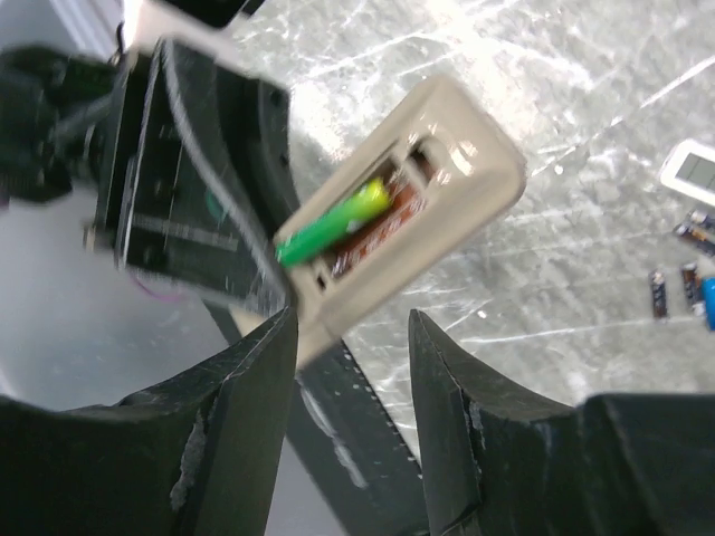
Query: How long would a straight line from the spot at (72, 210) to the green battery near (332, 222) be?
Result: ~51.5 cm.
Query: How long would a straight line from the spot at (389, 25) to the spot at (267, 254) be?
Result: ~32.0 cm.
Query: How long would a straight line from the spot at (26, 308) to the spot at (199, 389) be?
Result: ~65.0 cm.
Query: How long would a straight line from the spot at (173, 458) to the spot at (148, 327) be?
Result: ~51.8 cm.
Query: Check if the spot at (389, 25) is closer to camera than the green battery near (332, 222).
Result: Nope.
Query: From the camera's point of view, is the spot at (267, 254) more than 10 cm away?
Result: Yep.
